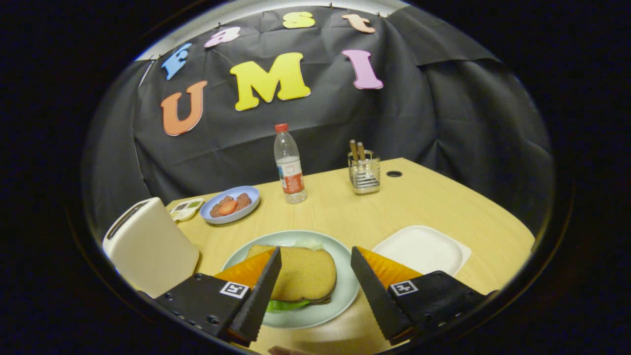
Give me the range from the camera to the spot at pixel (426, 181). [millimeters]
432

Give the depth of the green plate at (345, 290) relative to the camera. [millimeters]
144

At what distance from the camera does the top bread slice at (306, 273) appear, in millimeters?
153

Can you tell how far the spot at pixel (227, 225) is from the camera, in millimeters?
349

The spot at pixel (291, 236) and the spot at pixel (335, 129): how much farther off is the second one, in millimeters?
451

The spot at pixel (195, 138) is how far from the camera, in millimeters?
562

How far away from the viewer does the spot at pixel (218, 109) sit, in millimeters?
550

